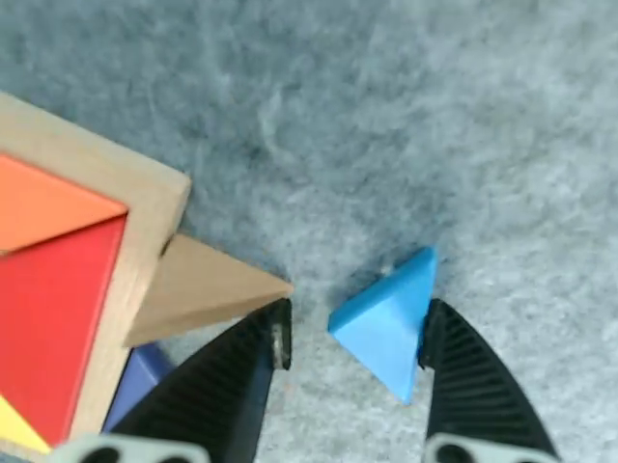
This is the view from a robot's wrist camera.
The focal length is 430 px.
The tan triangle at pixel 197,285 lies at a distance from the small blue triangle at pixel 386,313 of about 48 millimetres.
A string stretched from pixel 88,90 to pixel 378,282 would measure 82 millimetres.
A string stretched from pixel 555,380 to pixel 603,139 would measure 71 millimetres.
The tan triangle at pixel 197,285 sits 108 millimetres from the camera.
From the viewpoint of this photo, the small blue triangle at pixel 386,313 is 109 millimetres away.
